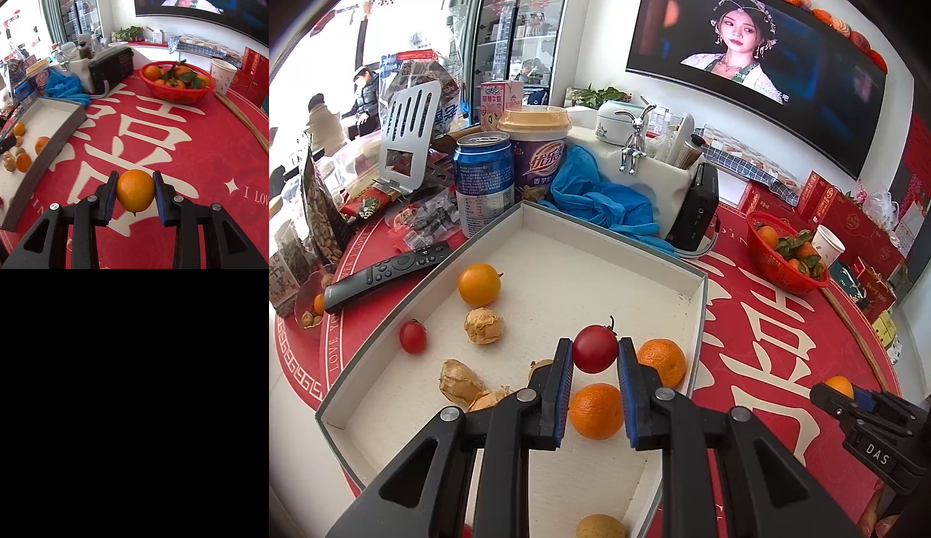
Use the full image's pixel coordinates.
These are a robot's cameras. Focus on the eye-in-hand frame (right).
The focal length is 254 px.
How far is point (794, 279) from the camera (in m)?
0.250
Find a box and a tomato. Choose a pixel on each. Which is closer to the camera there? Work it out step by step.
Box: pixel (698, 299), depth ≈ 21.8 cm
Tomato: pixel (595, 349), depth ≈ 10.8 cm
Compare the depths: 10.8 < 21.8
Closer: tomato
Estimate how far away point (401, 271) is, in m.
0.191
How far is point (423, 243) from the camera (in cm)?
23.0
